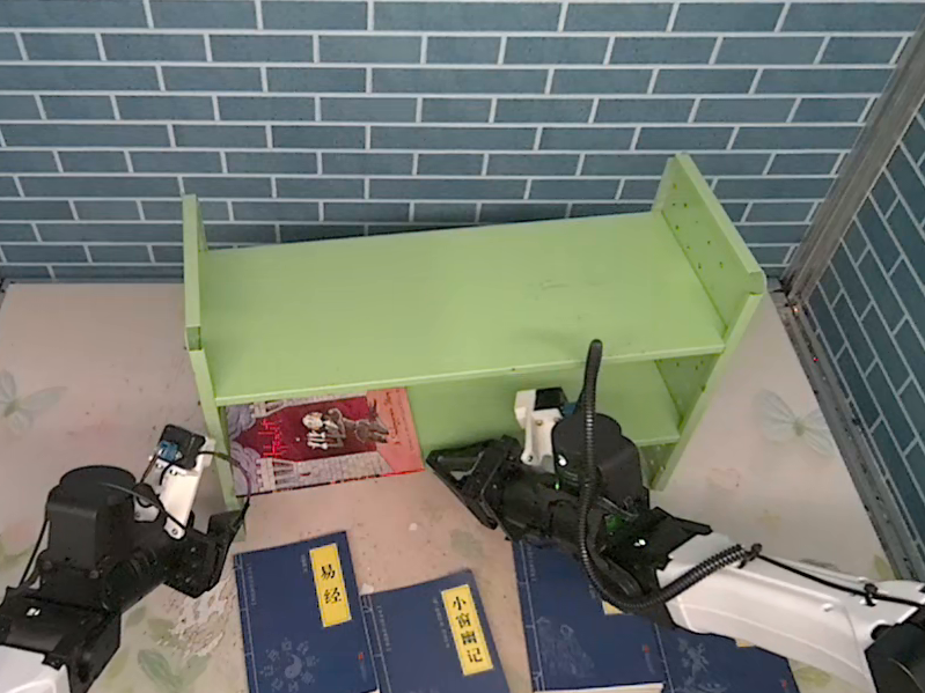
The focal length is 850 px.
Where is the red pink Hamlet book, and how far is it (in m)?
(295, 442), 0.908 m
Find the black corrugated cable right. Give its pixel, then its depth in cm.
(651, 595), 65.8 cm
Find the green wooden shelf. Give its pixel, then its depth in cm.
(456, 316), 83.7 cm
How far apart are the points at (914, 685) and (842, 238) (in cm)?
90.2
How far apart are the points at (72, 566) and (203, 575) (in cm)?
14.1
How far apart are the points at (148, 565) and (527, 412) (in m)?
0.383
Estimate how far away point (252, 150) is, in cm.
110.8
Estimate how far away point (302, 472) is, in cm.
88.4
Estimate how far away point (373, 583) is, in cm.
95.0
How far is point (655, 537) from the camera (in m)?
0.681
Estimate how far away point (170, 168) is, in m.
1.131
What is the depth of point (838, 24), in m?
0.983
